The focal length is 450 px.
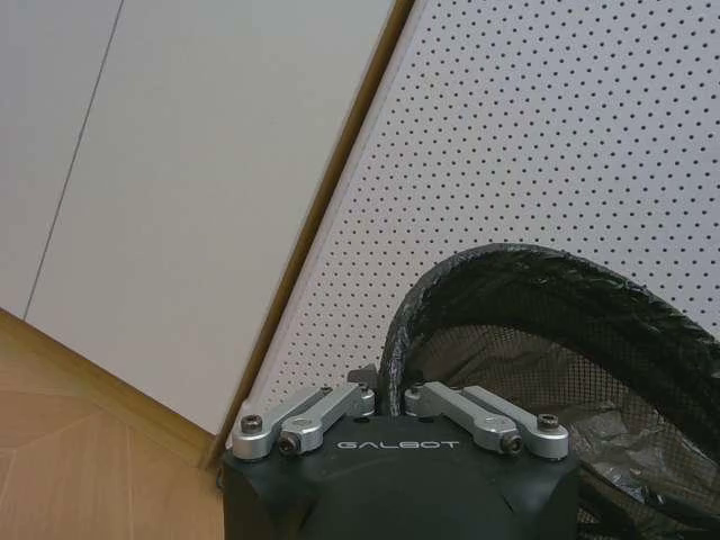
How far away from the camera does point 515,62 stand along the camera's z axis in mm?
598

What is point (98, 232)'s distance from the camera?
74.5 centimetres

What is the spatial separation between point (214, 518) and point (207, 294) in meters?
0.330

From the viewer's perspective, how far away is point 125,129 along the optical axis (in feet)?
2.373

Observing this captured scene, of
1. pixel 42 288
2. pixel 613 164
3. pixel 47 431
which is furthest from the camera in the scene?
pixel 42 288

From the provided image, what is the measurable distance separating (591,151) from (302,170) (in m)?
0.396

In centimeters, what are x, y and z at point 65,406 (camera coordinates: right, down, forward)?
(-48.7, 21.3, 72.6)

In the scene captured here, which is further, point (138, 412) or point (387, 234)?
point (138, 412)

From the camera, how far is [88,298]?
0.756 metres

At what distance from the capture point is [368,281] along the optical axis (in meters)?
0.656

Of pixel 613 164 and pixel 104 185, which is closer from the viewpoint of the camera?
pixel 613 164

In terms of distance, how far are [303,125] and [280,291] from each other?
0.252 meters

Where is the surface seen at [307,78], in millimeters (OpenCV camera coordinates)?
(-78, -290, 643)

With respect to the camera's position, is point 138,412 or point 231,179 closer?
point 231,179

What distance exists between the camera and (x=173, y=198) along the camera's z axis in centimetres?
70.8

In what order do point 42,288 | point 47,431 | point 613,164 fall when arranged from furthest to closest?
point 42,288 > point 47,431 > point 613,164

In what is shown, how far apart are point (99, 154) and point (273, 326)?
41.4 centimetres

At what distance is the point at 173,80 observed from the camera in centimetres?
69.7

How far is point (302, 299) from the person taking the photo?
0.684 metres

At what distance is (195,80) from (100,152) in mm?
208

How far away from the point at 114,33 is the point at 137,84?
0.320ft

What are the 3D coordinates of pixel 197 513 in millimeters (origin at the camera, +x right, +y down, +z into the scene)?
(-236, 340, 636)

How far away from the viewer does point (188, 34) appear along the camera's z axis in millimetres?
686
